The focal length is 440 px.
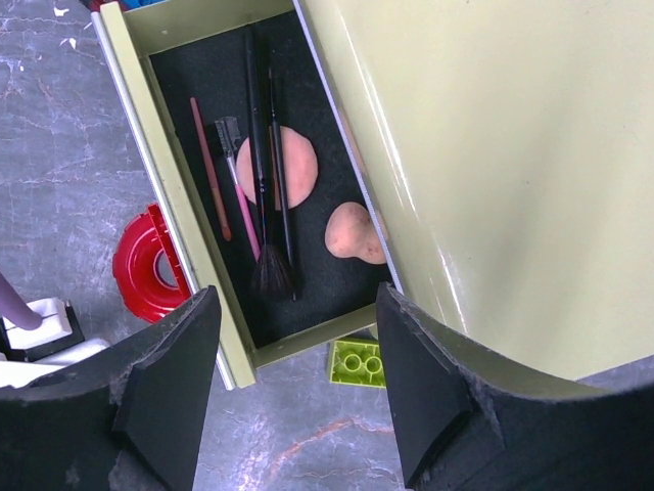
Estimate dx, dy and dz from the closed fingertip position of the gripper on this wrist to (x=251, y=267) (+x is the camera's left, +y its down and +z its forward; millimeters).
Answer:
(45, -1, 170)

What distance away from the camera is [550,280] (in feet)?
0.576

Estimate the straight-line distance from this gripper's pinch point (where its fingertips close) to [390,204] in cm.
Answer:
5.8

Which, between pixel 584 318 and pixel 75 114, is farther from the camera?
pixel 75 114

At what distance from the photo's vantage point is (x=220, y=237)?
12.47 inches

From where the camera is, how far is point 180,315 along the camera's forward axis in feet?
0.365

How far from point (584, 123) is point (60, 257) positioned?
338mm

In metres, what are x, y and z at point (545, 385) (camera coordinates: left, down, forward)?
(-0.034, 0.022, 0.070)

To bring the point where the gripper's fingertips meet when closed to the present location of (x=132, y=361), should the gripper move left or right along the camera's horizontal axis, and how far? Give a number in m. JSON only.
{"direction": "left", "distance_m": 0.027}

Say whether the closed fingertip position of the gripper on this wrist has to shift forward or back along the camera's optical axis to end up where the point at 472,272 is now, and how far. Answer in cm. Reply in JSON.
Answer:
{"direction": "forward", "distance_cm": 2.6}

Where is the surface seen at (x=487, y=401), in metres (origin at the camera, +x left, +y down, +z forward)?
(-0.022, 0.022, 0.063)

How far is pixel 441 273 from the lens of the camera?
0.176 m

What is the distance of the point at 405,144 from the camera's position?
17.3cm

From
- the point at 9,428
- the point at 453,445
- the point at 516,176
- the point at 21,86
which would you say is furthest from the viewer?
the point at 21,86

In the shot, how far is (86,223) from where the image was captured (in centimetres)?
32.4

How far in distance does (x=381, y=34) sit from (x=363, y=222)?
14.2 cm

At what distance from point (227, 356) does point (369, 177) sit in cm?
14.2

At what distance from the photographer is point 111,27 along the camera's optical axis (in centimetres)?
25.3

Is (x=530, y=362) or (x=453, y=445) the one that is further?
(x=530, y=362)

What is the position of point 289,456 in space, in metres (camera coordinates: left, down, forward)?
(0.030, 0.166, 0.344)

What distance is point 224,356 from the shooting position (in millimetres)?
263

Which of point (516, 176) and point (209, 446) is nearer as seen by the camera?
point (516, 176)

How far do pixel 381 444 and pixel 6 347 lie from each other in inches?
10.72

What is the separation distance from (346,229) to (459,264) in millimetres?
128

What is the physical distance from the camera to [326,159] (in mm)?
329

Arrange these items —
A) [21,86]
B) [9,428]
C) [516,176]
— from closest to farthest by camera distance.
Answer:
1. [9,428]
2. [516,176]
3. [21,86]

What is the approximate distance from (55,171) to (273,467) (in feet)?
0.928
